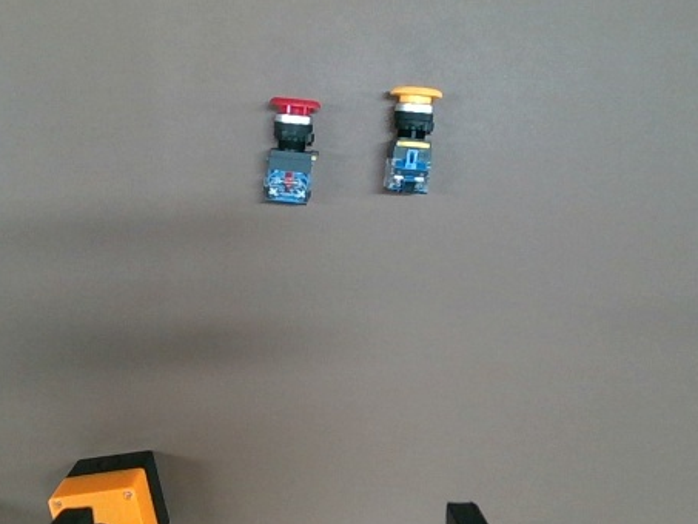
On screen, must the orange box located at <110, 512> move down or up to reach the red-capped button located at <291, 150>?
up

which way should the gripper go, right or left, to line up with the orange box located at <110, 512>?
left

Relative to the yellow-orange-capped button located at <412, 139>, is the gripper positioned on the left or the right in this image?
left

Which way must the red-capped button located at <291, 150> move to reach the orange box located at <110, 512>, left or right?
left

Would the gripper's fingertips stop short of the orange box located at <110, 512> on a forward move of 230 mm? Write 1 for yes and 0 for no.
1

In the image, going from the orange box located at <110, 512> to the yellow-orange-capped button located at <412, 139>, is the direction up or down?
up

